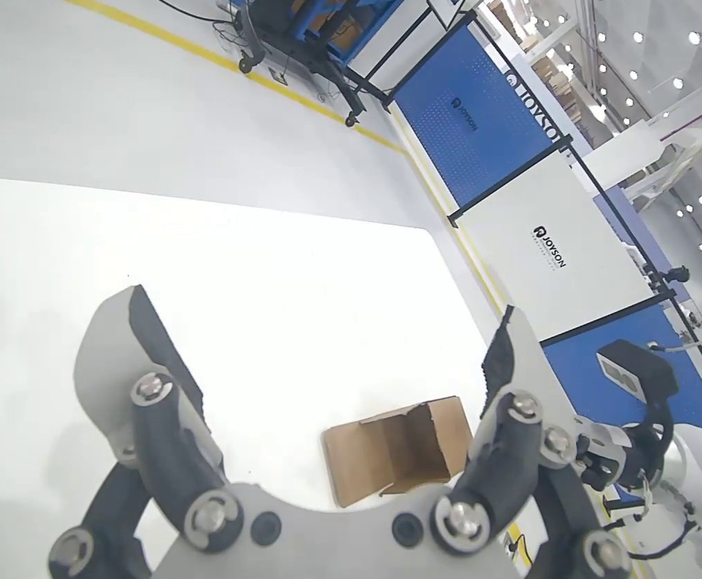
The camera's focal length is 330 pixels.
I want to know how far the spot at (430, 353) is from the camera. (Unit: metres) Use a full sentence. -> The distance from the camera to the spot at (430, 353) is 0.60 m.
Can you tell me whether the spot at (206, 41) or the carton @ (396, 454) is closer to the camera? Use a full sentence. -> In the comparison between the spot at (206, 41) and the carton @ (396, 454), the closer to the camera is the carton @ (396, 454).
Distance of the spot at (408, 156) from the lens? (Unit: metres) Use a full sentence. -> The spot at (408, 156) has a depth from the camera of 3.43 m.
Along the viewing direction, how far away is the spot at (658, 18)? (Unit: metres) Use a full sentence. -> The camera sees the spot at (658, 18) at a depth of 3.64 m.
